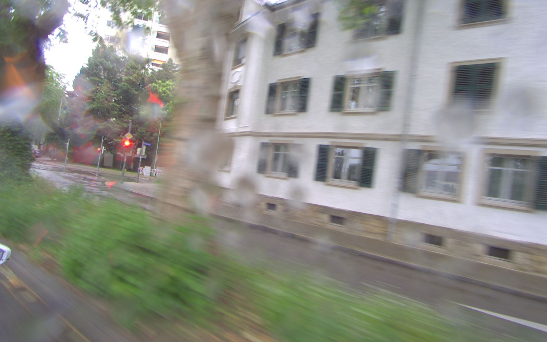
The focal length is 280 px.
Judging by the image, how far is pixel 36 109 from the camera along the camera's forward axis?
8.30m

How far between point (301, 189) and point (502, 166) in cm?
724

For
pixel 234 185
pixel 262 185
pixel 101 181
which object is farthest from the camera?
pixel 101 181

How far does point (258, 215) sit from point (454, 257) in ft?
24.9

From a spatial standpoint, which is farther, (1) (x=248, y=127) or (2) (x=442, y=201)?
(1) (x=248, y=127)

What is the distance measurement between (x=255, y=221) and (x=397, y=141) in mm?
6118

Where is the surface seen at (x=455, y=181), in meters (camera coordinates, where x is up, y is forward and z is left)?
(-0.10, 9.98, -6.40)

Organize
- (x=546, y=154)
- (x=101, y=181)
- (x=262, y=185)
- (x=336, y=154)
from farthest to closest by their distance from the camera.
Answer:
(x=101, y=181) → (x=262, y=185) → (x=336, y=154) → (x=546, y=154)

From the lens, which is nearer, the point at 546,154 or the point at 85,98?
the point at 546,154

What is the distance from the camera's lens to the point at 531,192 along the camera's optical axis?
8.53 metres

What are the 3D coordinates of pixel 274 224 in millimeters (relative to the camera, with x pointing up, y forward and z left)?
(-1691, 10861, 20)

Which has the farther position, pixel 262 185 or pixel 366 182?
pixel 262 185

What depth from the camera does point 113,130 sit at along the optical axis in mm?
40109

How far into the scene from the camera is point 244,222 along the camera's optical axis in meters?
10.7

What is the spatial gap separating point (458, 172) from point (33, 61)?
44.6 feet

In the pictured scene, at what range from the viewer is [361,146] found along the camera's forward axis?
1129 centimetres

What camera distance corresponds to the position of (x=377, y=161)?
1086 centimetres

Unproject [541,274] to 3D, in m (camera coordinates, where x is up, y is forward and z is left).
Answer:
(-2.68, 8.22, -7.80)

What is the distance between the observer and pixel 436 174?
10.3 metres

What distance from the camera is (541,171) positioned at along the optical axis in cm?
835

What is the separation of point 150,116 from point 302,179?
35663mm

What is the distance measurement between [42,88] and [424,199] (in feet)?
42.3

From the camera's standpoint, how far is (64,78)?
64.0 m
